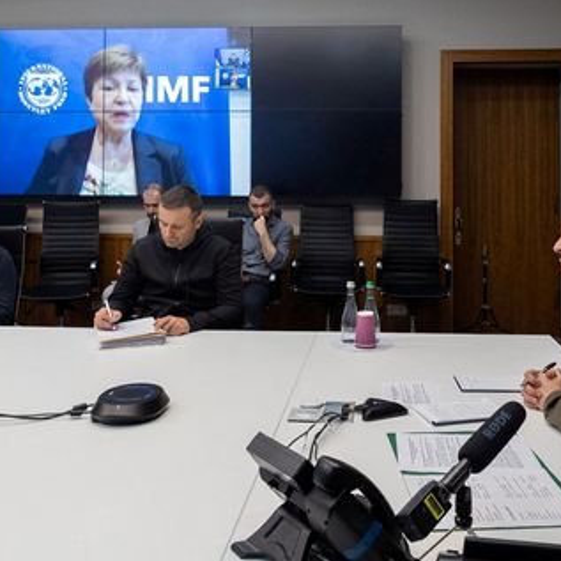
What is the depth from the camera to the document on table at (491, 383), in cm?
181.9
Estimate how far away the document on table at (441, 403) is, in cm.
163.4
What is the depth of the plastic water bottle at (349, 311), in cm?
245.1
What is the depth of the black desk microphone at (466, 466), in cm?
88.5
